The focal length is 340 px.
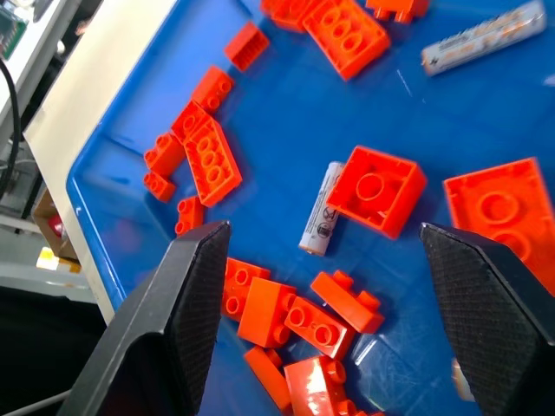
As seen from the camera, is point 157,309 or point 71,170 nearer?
point 157,309

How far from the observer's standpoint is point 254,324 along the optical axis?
6.58 inches

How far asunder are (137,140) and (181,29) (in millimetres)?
91

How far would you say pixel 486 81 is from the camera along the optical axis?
0.152 m

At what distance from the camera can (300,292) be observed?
0.565ft

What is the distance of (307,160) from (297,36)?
0.098m

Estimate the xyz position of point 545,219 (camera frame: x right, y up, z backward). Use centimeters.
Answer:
(9.2, -0.4, -11.4)

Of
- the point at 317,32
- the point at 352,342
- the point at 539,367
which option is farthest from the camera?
the point at 317,32

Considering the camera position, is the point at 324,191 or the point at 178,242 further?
the point at 324,191

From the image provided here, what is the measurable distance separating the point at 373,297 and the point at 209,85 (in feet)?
0.649

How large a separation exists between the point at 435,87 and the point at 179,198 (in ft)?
0.600

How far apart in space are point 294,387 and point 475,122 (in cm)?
14.0

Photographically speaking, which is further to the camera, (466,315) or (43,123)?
(43,123)

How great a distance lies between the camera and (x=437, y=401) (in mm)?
125

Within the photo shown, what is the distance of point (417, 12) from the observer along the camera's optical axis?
178 mm

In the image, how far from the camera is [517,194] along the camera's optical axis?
0.122 m

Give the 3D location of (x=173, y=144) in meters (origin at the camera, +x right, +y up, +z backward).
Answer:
(-0.076, 0.048, -0.259)

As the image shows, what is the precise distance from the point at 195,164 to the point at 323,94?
3.95 inches

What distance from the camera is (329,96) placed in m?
0.203

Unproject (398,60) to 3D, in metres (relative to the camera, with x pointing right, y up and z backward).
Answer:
(0.067, 0.079, -0.182)

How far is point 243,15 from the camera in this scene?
0.886 ft

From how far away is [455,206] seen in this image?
131 mm

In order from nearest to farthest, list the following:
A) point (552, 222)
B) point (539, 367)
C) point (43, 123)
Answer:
1. point (539, 367)
2. point (552, 222)
3. point (43, 123)
